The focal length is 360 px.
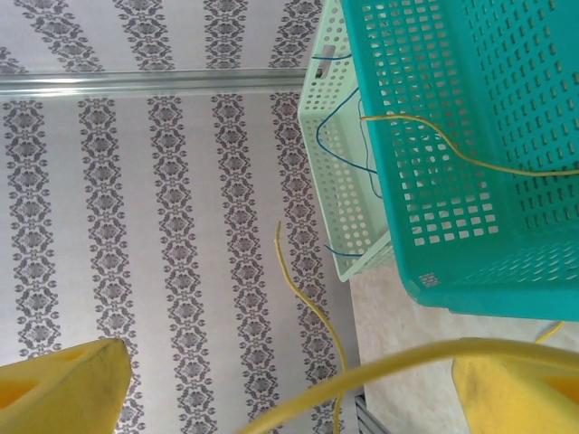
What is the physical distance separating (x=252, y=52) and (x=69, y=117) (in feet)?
1.303

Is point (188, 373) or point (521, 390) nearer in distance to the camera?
point (521, 390)

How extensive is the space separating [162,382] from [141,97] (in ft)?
1.942

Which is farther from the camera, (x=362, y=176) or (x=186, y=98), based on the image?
(x=186, y=98)

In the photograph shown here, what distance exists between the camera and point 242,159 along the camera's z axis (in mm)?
789

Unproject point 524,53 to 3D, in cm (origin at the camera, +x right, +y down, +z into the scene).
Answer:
(19.1, -13.6, 28.6)

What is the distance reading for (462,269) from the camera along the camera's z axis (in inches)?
11.73

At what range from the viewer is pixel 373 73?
34.7cm

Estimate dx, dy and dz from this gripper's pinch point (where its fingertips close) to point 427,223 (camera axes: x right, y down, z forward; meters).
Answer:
(0.124, -0.033, 0.227)

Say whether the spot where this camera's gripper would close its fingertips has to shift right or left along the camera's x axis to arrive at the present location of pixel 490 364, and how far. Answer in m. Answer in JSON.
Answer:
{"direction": "right", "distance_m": 0.044}

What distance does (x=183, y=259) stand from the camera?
74.0 cm

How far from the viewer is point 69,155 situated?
713mm

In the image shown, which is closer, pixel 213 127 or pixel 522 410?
pixel 522 410

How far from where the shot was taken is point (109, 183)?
724 millimetres

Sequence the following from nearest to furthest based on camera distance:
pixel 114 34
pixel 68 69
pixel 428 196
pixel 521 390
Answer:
pixel 521 390 → pixel 428 196 → pixel 114 34 → pixel 68 69

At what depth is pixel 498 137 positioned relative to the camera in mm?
321

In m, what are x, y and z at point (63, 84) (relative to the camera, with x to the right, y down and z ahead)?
(-0.452, -0.273, 0.704)

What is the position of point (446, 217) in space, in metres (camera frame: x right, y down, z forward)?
(0.142, -0.003, 0.321)

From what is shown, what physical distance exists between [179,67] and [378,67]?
526mm

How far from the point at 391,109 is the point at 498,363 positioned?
0.994 feet

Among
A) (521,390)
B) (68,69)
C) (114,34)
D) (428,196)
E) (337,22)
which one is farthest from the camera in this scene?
(68,69)

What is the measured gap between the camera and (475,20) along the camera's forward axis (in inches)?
13.05

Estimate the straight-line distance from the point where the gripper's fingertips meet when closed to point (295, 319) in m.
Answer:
0.707

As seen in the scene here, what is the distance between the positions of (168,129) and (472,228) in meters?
0.645

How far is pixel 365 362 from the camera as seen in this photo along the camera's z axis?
698mm

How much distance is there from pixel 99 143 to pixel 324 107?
18.29 inches

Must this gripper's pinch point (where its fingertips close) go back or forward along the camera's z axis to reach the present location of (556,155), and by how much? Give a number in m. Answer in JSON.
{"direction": "forward", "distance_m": 0.177}
